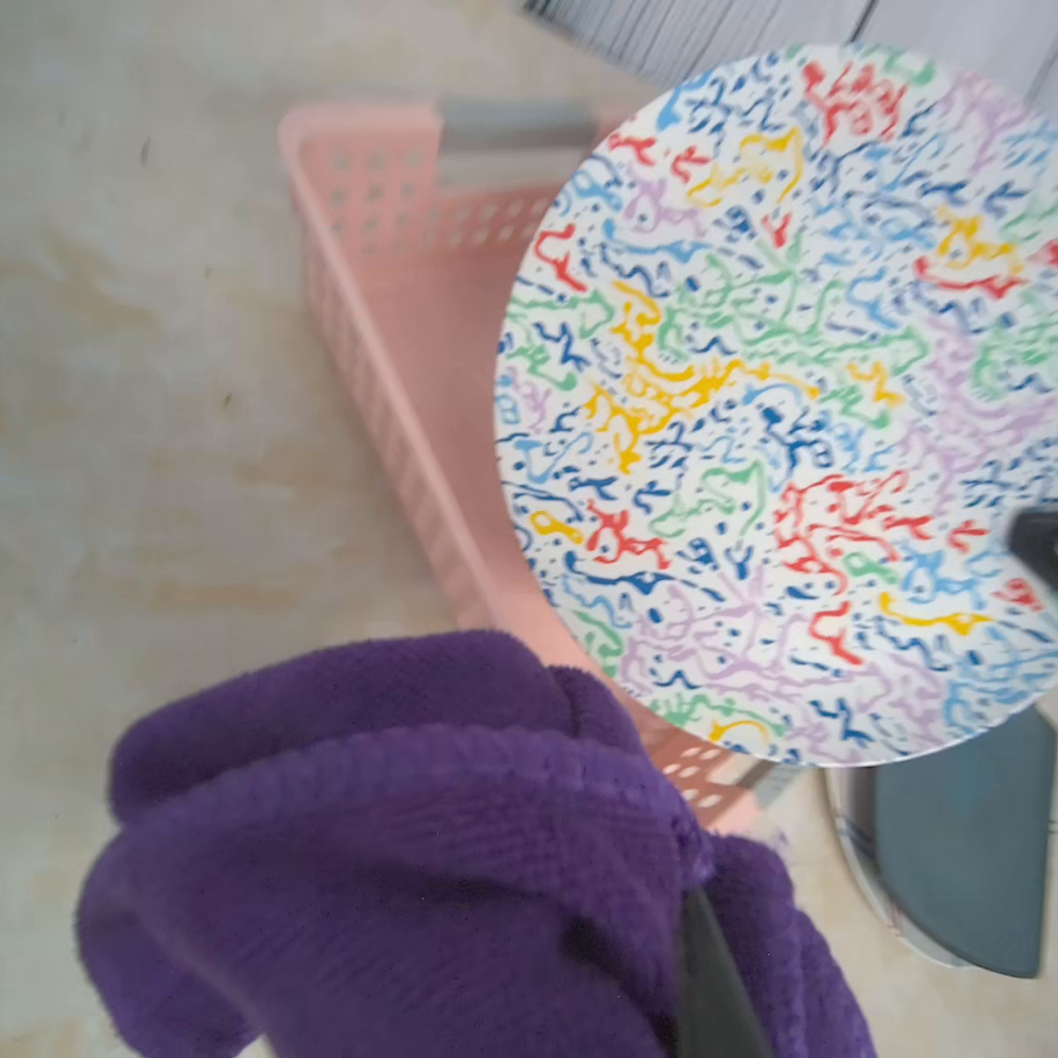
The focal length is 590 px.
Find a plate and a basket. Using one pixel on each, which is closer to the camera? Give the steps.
Plate: at (837, 343), depth ≈ 22.0 cm
Basket: at (413, 244), depth ≈ 28.0 cm
Compare the depths: 22.0 < 28.0
Closer to the camera: plate
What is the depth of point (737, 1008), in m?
0.062
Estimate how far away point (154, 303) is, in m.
0.240
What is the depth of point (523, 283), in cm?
20.8
